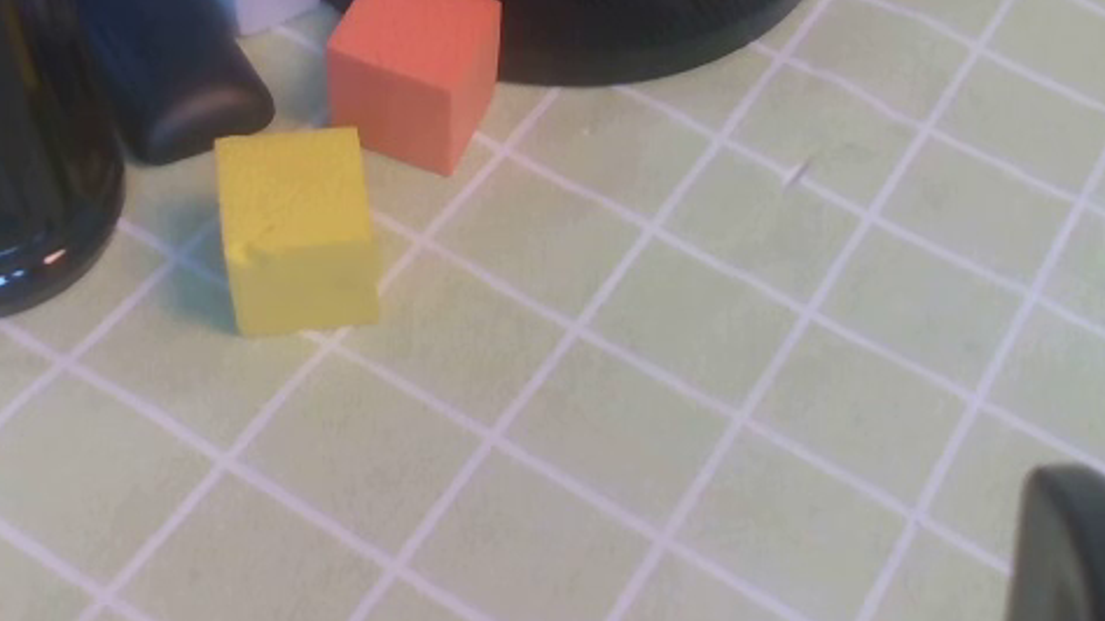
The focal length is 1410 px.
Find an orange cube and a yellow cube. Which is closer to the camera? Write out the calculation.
Orange cube: at (412, 66), depth ~ 37.3 cm
Yellow cube: at (295, 222), depth ~ 33.8 cm
Depths: 33.8 < 37.3
Closer to the camera: yellow cube
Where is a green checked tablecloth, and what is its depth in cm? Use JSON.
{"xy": [790, 430], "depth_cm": 36.0}
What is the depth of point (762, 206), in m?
0.400
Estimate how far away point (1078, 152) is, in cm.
42.4
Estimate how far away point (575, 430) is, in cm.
35.4
